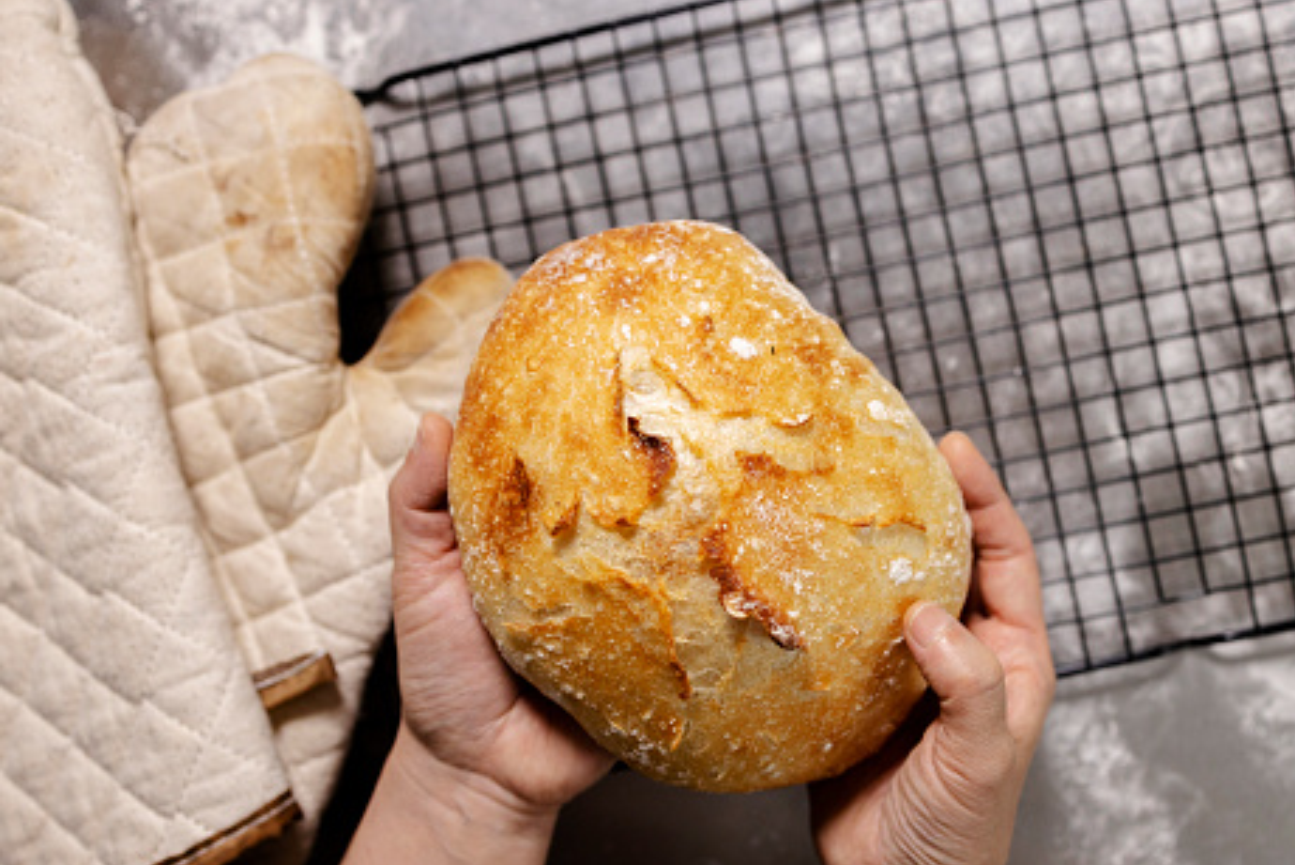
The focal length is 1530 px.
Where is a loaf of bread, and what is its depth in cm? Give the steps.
Location: (696, 511)
Edge pixels: (556, 252), (843, 770)
Apparent size = √((843 − 556)² + (770 − 252)²) = 592 px
Real size ≈ 18.1 cm
Depth = focal length × real size ÷ apparent size = 1530 × 18.1 ÷ 592 = 46.8 cm
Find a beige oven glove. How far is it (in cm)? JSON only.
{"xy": [288, 387], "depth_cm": 61.1}
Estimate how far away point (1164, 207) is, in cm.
64.6
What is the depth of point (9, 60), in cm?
60.2
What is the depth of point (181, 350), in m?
0.614
